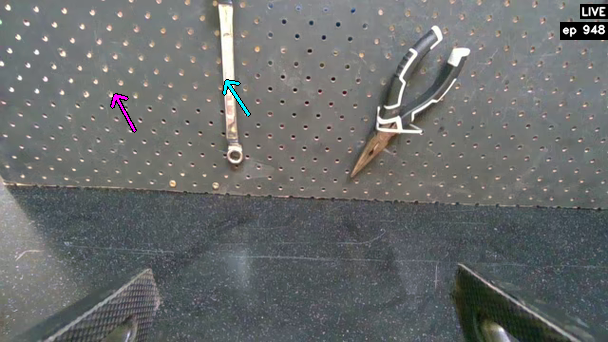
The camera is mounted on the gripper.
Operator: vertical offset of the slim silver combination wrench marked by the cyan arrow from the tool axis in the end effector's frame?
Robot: 1.8cm up
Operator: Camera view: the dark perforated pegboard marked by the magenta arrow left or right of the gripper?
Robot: left
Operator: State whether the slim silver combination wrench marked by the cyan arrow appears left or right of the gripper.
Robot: left
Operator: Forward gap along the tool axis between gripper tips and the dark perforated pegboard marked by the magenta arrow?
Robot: 24.6cm
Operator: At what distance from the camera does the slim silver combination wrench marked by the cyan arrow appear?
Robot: 30.7cm
